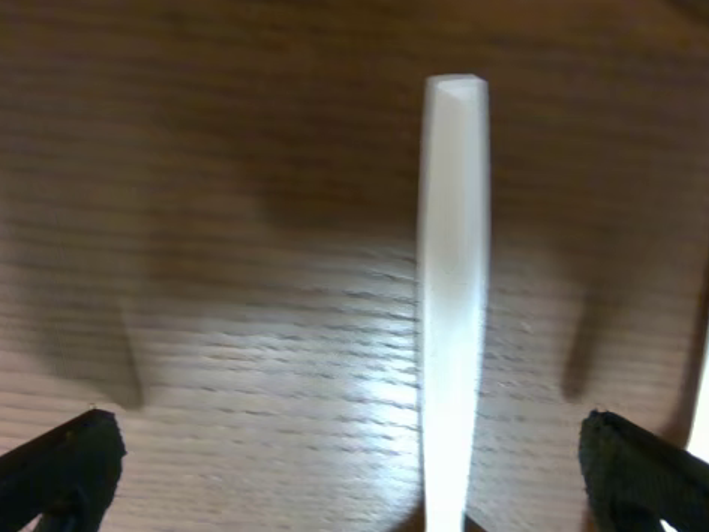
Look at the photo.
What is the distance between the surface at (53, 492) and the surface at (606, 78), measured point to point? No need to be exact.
Around 11 cm, point to point.
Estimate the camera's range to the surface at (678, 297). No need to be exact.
About 9 cm.
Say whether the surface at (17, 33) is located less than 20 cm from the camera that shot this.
Yes.
